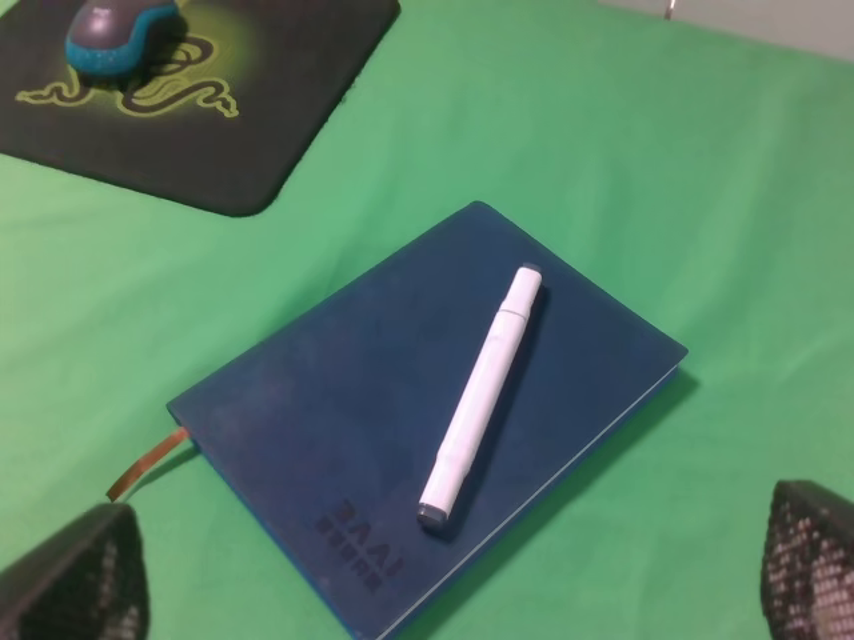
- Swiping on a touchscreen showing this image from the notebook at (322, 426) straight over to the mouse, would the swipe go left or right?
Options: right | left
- left
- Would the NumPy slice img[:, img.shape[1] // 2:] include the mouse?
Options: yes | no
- no
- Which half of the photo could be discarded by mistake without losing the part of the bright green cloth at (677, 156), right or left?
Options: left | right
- left
